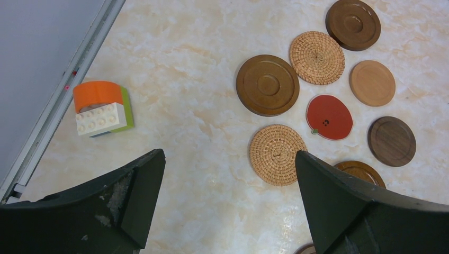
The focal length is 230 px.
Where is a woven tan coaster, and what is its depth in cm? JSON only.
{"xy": [276, 142], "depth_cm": 37.3}
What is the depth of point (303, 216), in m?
0.359
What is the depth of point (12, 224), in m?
0.048
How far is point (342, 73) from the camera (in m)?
0.420
